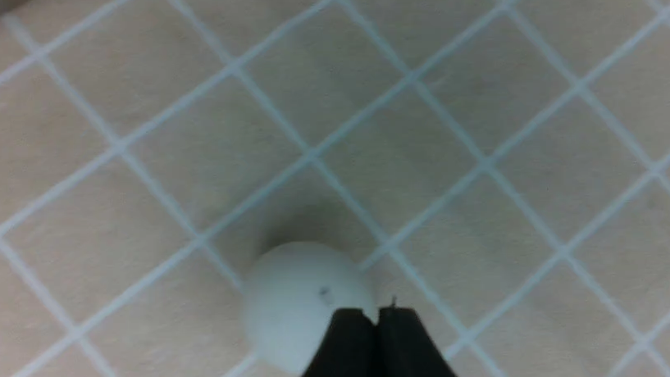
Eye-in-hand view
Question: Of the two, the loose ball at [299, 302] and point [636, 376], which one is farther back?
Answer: point [636, 376]

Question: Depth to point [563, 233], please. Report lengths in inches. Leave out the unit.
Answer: 9.8

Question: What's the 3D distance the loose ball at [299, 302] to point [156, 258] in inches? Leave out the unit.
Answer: 2.3

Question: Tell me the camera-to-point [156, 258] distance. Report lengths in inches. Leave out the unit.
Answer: 9.1

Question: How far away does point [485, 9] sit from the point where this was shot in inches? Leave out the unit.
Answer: 10.3

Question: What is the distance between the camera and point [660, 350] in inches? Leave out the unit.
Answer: 9.6

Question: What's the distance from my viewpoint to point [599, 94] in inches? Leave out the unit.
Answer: 10.2

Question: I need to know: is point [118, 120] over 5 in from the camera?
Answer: yes

